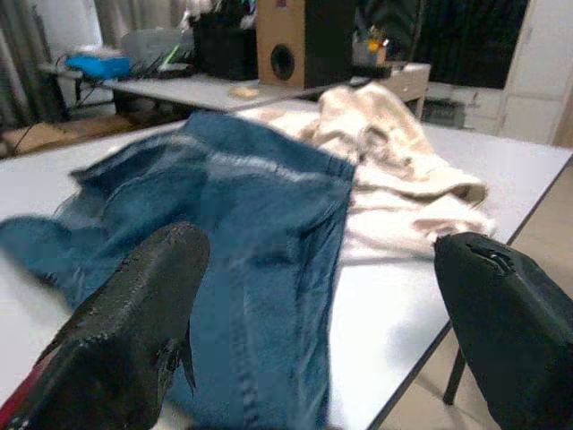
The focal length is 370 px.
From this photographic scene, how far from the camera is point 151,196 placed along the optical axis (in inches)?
13.85

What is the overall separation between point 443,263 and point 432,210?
319 millimetres

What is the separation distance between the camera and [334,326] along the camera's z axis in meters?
0.278

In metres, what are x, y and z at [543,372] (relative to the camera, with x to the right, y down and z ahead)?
(0.043, 0.026, 0.061)

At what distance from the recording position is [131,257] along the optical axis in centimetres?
7.5

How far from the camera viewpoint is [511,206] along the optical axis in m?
0.448

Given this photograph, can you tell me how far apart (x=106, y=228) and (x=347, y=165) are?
0.266 m

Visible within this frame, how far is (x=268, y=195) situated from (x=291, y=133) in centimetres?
18.0

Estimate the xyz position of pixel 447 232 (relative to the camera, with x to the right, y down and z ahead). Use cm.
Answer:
(15.3, 1.6, 35.3)

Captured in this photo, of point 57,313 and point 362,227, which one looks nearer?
point 57,313

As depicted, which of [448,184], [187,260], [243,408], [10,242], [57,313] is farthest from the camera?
[448,184]

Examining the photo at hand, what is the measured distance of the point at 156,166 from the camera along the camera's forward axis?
371 millimetres

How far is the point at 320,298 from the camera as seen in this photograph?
29.3cm

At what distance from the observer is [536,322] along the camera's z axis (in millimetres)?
63

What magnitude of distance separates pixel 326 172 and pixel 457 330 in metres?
0.324

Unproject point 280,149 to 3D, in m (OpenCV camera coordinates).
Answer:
(-0.011, -0.079, 0.429)

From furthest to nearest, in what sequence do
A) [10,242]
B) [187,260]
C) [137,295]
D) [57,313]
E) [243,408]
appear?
[10,242] → [57,313] → [243,408] → [187,260] → [137,295]

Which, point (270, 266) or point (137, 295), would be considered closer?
point (137, 295)

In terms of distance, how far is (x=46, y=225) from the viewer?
375mm

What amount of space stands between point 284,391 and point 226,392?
0.110 ft

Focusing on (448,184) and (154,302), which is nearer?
(154,302)

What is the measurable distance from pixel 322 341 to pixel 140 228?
0.644ft

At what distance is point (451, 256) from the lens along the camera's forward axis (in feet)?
0.295
